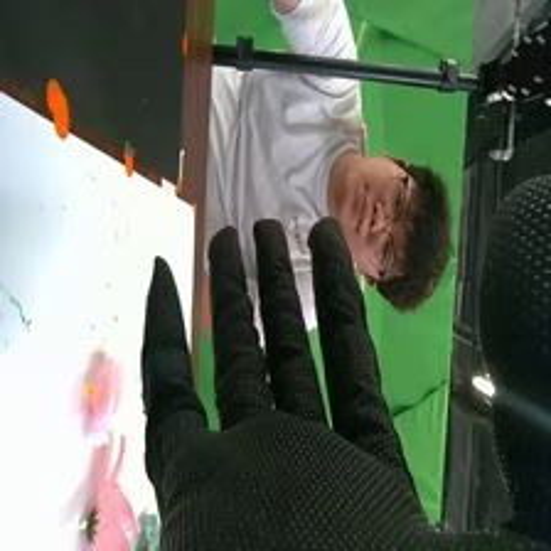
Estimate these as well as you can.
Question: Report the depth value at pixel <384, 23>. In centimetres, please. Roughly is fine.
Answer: 134

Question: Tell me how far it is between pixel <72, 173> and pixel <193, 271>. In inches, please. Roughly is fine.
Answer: 11

